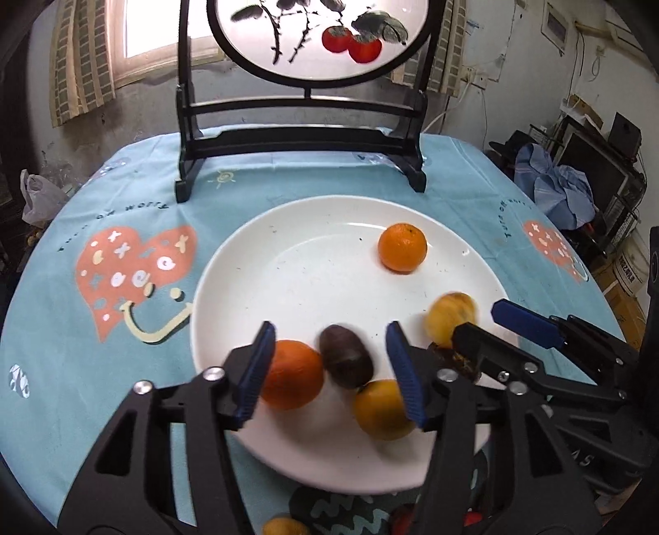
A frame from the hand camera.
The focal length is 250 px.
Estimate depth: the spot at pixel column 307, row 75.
270 millimeters
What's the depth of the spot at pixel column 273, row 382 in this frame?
124 millimeters
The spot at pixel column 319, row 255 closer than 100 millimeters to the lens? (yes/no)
No
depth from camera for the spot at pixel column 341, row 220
257 millimeters
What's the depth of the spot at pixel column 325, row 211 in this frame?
253 millimeters
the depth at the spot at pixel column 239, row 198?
284 millimeters
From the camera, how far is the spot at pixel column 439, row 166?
426 millimeters
